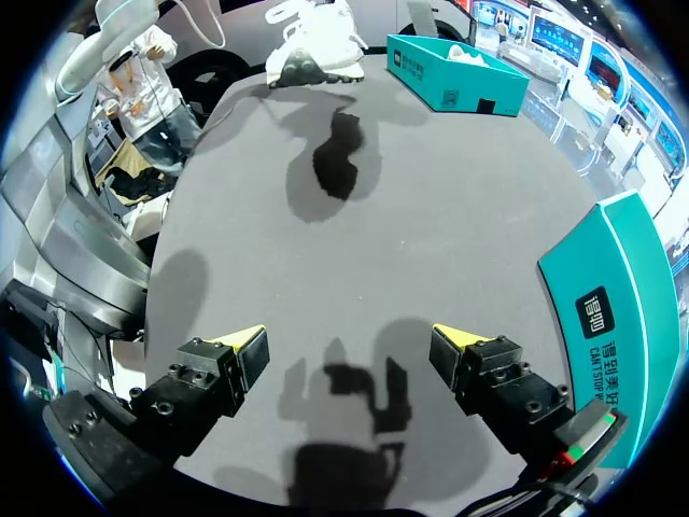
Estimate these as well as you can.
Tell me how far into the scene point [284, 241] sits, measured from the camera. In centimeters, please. Its depth is about 29.8 cm.
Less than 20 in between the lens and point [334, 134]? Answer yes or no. Yes.
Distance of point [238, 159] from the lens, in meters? Depth: 0.404 m.
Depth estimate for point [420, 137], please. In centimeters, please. It's about 39.0 cm away.
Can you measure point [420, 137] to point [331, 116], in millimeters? Around 202 mm.
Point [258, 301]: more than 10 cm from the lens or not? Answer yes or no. Yes.
